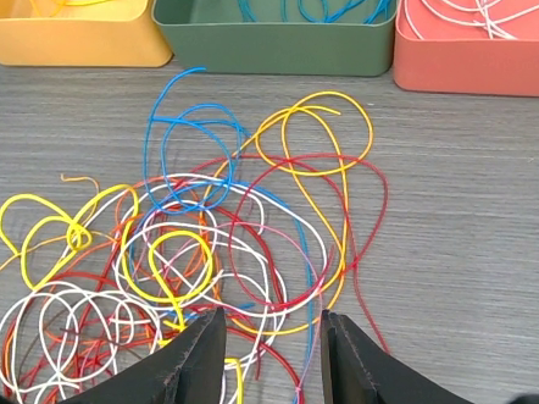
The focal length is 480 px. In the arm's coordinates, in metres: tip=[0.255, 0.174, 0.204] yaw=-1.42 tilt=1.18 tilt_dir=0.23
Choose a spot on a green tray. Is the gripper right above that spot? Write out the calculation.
Green tray: at (205, 31)
Spot straight below the gripper: (330, 376)
Gap right in the image ≈ -0.078 m
Gap up in the image ≈ 0.244 m
Image right, in the arm's axes = (cos(yaw), sin(yaw)) = (cos(-1.42), sin(-1.42)) = (0.150, -0.989)
Image up, in the arm's axes = (-sin(yaw), cos(yaw)) = (0.989, 0.150)
Move = gap right · image right + gap up · image up = -0.078 · (0.150, -0.989) + 0.244 · (0.989, 0.150) = (0.230, 0.114) m
Goal = tip + move = (0.255, 0.174) + (0.230, 0.114) = (0.485, 0.288) m
Distance to move = √(0.230² + 0.114²) = 0.257 m
Lined up (within 0.02 m)? 0.257 ≥ 0.02, so no
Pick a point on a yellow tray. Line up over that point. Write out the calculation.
Yellow tray: at (114, 32)
Spot straight below the gripper: (330, 376)
Gap right in the image ≈ -0.158 m
Gap up in the image ≈ 0.263 m
Image right, in the arm's axes = (cos(yaw), sin(yaw)) = (cos(-1.42), sin(-1.42)) = (0.150, -0.989)
Image up, in the arm's axes = (-sin(yaw), cos(yaw)) = (0.989, 0.150)
Move = gap right · image right + gap up · image up = -0.158 · (0.150, -0.989) + 0.263 · (0.989, 0.150) = (0.236, 0.196) m
Goal = tip + move = (0.255, 0.174) + (0.236, 0.196) = (0.491, 0.370) m
Distance to move = √(0.236² + 0.196²) = 0.307 m
Lined up before moving (within 0.02 m)? 0.307 ≥ 0.02, so no
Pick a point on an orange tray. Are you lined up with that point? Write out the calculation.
Orange tray: at (455, 59)
Spot straight below the gripper: (330, 376)
Gap right in the image ≈ 0.096 m
Gap up in the image ≈ 0.207 m
Image right, in the arm's axes = (cos(yaw), sin(yaw)) = (cos(-1.42), sin(-1.42)) = (0.150, -0.989)
Image up, in the arm's axes = (-sin(yaw), cos(yaw)) = (0.989, 0.150)
Move = gap right · image right + gap up · image up = 0.096 · (0.150, -0.989) + 0.207 · (0.989, 0.150) = (0.219, -0.064) m
Goal = tip + move = (0.255, 0.174) + (0.219, -0.064) = (0.474, 0.110) m
Distance to move = √(0.219² + (-0.064)²) = 0.228 m
Lined up (within 0.02 m)? 0.228 ≥ 0.02, so no
